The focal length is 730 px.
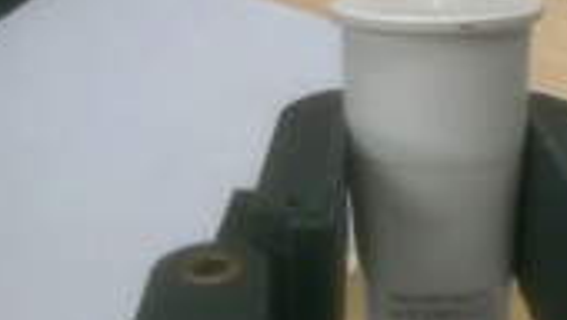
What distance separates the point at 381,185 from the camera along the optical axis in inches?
3.14

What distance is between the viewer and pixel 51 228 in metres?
0.336

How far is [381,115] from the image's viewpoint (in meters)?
0.076

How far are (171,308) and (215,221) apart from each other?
253mm

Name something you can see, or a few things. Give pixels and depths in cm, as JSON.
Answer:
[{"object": "white tube", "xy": [435, 201], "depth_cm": 7.8}]

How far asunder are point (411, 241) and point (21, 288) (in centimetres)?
26.8

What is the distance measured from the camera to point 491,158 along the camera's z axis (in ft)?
0.250

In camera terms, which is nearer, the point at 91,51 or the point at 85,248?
the point at 85,248

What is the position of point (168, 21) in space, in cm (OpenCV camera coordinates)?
(-6.5, -8.0, 42.2)

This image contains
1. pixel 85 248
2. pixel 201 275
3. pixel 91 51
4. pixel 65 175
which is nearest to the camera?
pixel 201 275

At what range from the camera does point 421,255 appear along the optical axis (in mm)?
82

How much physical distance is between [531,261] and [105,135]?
1.020 feet

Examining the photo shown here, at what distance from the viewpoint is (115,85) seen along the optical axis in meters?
0.393

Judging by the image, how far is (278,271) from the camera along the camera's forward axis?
0.239 feet

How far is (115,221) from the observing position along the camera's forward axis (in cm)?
32.9

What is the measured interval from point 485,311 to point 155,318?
0.041 meters

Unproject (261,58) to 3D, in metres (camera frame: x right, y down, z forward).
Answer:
(-0.010, -0.054, 0.381)

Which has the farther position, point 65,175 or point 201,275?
point 65,175
